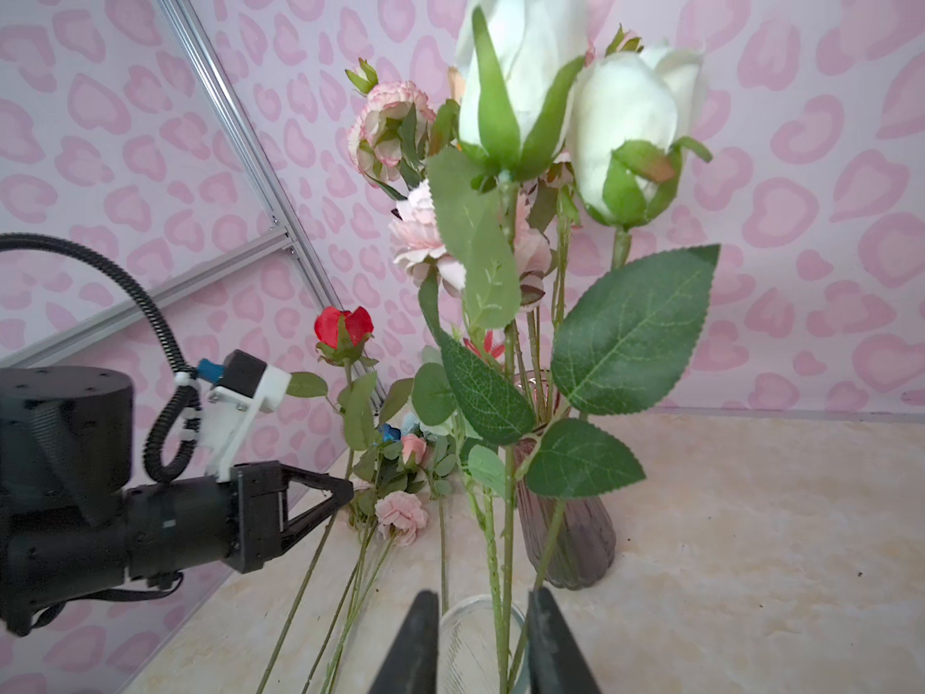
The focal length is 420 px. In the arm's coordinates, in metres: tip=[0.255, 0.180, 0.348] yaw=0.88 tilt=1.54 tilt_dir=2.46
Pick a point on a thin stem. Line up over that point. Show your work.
Thin stem: pixel (514, 671)
Spot straight below the gripper: below the image
Error right in the image ≈ -0.034 m
Error up in the image ≈ 0.071 m
Image right, in the arm's axes = (cos(yaw), sin(yaw)) = (cos(0.88), sin(0.88)) = (0.637, 0.771)
Image up, in the arm's axes = (-sin(yaw), cos(yaw)) = (-0.771, 0.637)
Move = error right * image right + error up * image up = -0.034 * (0.637, 0.771) + 0.071 * (-0.771, 0.637) = (-0.076, 0.019) m
Target = tip + move = (0.255, 0.180) + (-0.076, 0.019) = (0.179, 0.199) m
Distance to move = sqrt((-0.076)^2 + 0.019^2) = 0.078 m
Lined up before moving (within 0.02 m)? 0.078 >= 0.02, so no
